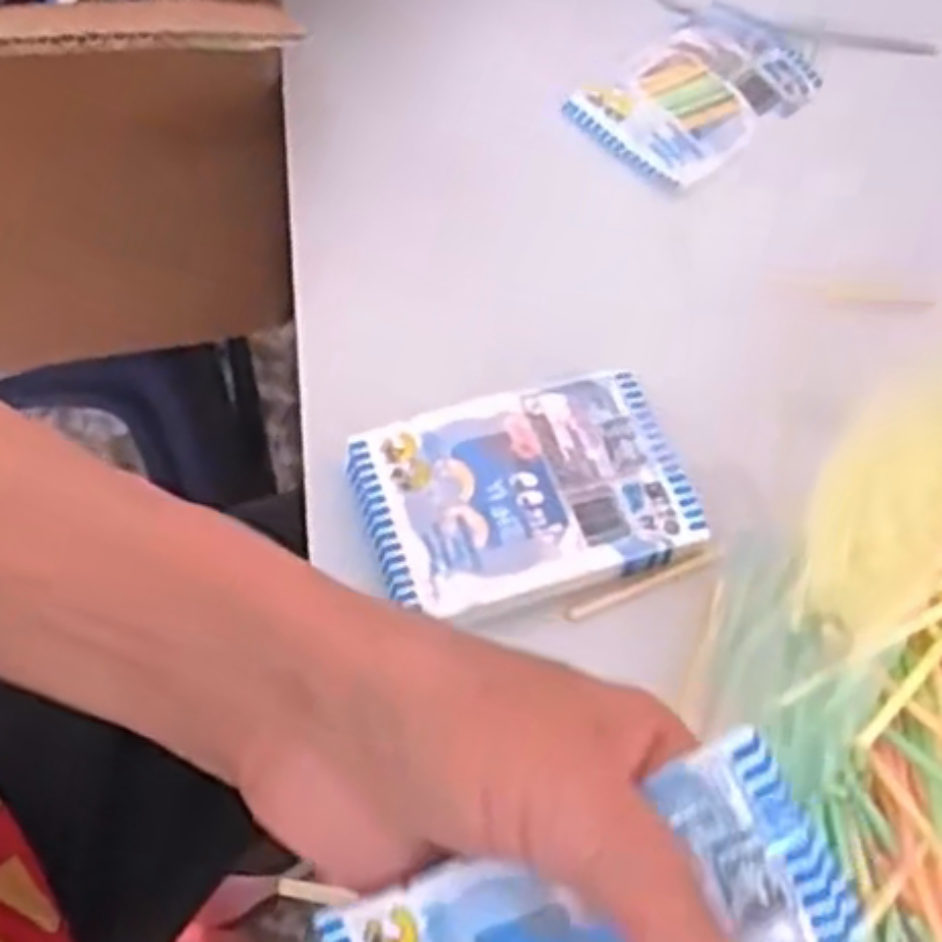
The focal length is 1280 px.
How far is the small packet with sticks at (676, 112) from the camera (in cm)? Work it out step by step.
Endpoints: (615, 160), (792, 43)
Actual span: about 9.1 cm
Span in the image = sqrt((792 - 615)^2 + (160 - 43)^2) = 212 px
Depth = focal length * actual span / span in the image = 1280 * 9.1 / 212 = 54.9 cm
